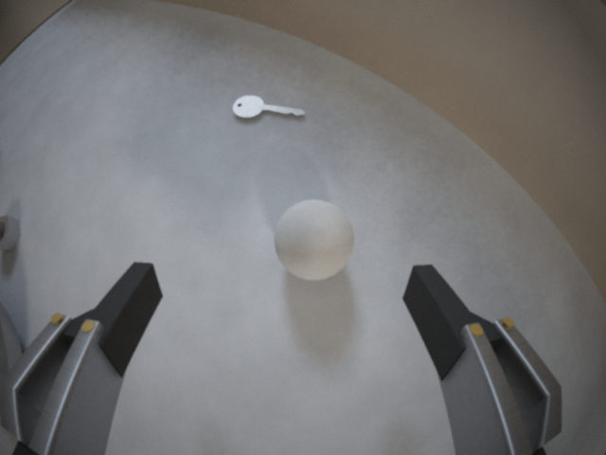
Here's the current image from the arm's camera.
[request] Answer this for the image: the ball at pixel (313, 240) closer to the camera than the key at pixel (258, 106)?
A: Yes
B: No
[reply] A
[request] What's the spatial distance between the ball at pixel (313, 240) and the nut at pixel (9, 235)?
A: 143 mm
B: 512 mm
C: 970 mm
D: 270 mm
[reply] D
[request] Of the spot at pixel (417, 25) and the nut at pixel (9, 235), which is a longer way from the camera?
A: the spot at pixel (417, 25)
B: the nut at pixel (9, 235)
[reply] A
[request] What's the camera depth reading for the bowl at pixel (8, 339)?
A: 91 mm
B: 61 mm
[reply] A
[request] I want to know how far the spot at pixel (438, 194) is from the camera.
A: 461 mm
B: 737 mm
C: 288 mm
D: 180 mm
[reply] D
